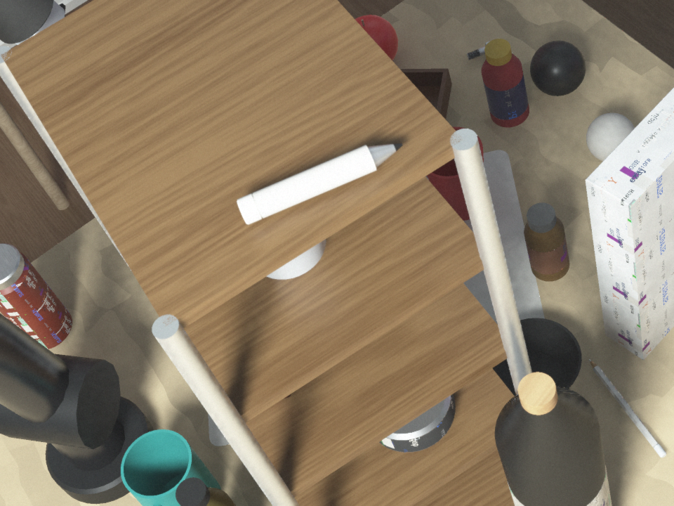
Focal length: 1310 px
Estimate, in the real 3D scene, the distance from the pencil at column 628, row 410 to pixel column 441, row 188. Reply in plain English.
About 0.32 m, straight-line.
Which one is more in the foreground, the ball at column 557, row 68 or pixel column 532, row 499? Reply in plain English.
I'd say pixel column 532, row 499.
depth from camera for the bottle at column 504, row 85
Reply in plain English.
The camera is 1.52 m from the bottle at column 504, row 85.
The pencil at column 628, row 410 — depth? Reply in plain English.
Roughly 1.34 m from the viewpoint.
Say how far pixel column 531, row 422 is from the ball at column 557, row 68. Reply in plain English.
It comes to 0.61 m.
